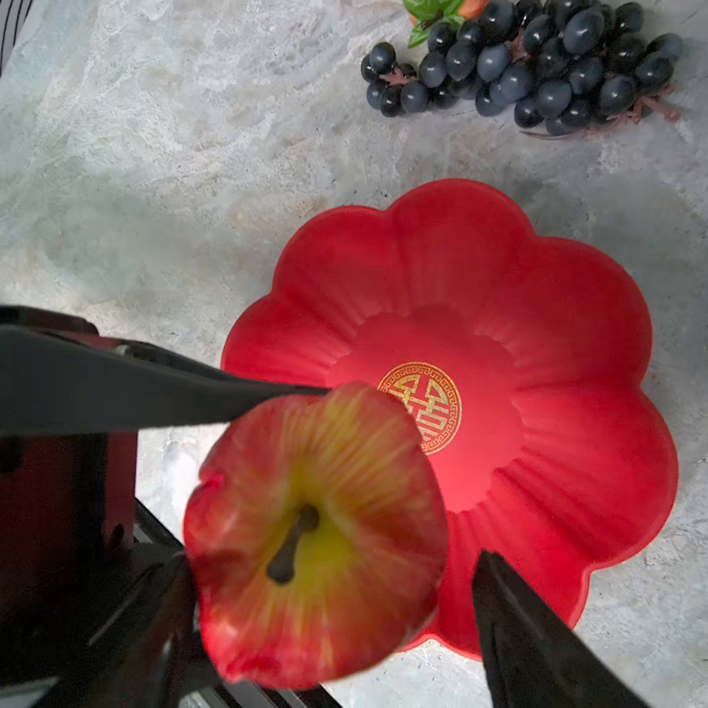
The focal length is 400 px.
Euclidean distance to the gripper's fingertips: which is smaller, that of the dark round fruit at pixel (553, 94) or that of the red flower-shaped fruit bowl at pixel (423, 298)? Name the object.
the red flower-shaped fruit bowl
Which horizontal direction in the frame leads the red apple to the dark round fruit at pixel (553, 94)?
right
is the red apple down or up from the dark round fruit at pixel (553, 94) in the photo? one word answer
down
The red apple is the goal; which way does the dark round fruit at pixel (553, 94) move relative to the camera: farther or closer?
closer
